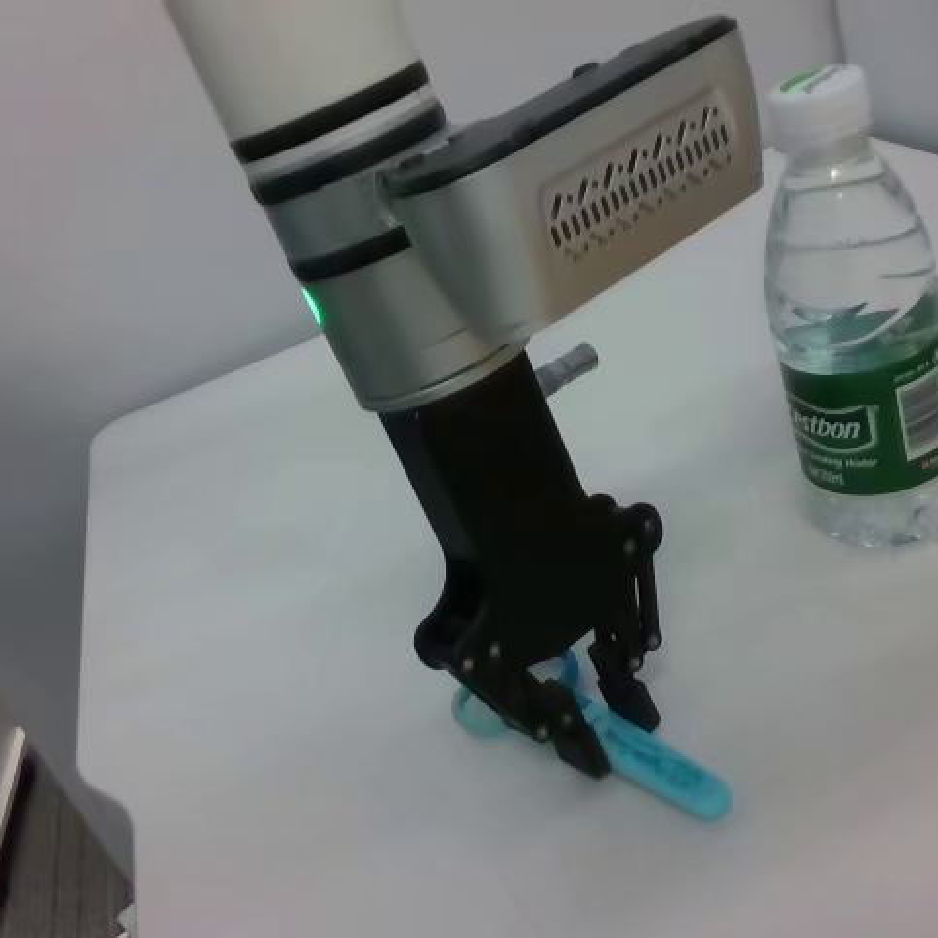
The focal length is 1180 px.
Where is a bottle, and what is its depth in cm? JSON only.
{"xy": [854, 301], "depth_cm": 41.2}
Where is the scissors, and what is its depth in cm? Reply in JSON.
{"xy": [636, 753], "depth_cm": 40.1}
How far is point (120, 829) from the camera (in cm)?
49.2
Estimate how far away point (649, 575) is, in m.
0.393
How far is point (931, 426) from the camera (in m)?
0.434
